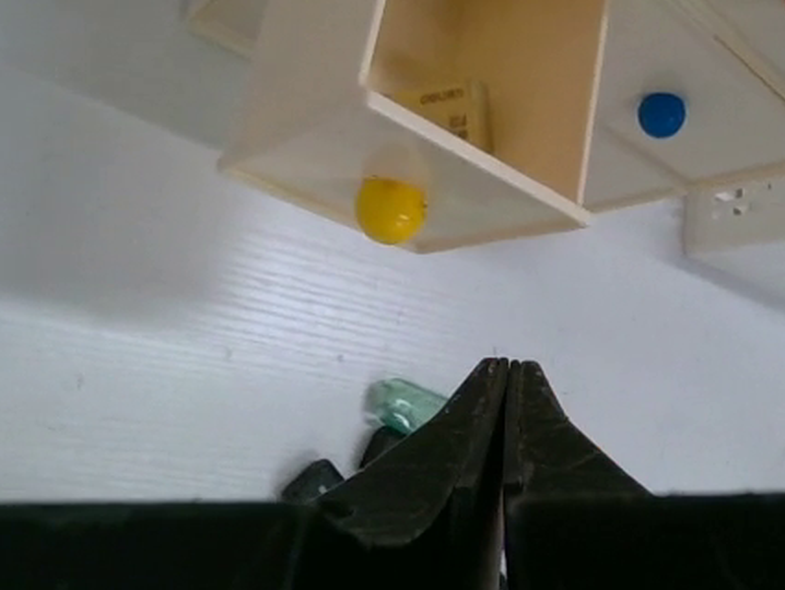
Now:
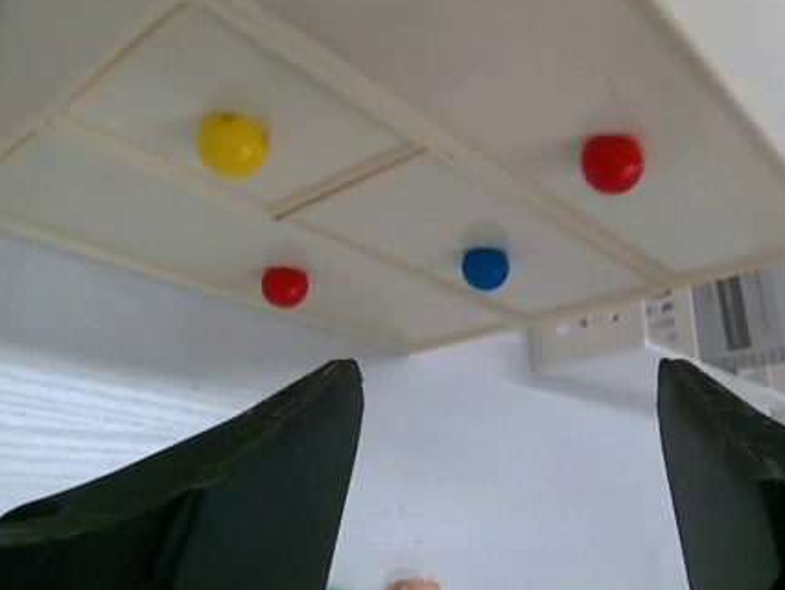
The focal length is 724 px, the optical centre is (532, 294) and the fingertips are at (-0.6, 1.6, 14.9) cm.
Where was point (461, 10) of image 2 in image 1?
out of view
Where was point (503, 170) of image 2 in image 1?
out of view
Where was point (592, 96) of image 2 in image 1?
out of view
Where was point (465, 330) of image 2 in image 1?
[627, 195]
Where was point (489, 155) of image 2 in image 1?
out of view
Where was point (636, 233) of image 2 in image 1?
out of view
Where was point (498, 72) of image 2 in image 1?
out of view
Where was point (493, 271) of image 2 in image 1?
[669, 118]
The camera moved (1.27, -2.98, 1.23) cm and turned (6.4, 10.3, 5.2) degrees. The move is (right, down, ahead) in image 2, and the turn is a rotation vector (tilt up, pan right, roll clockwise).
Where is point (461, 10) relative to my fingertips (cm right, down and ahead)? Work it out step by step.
Match in image 1: out of view, so can't triangulate
Estimated depth ≈ 16.1 cm
Right of the camera = (x - centre x) * depth / focal length = (461 - 532) * 16.1 / 724 = -1.6 cm
Down from the camera = (y - centre y) * depth / focal length = (10 - 294) * 16.1 / 724 = -6.3 cm
Offset = (right, down, depth) - fingertips = (-1.6, -6.3, 16.1) - (-0.6, 1.6, 14.9) = (-1.0, -7.9, 1.2) cm
Is that point where the fingertips would close? no
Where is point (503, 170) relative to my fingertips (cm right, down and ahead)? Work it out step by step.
Match in image 1: out of view, so can't triangulate
Estimated depth ≈ 22.6 cm
Right of the camera = (x - centre x) * depth / focal length = (503 - 532) * 22.6 / 724 = -0.9 cm
Down from the camera = (y - centre y) * depth / focal length = (170 - 294) * 22.6 / 724 = -3.9 cm
Offset = (right, down, depth) - fingertips = (-0.9, -3.9, 22.6) - (-0.6, 1.6, 14.9) = (-0.3, -5.5, 7.7) cm
Is that point where the fingertips would close? no
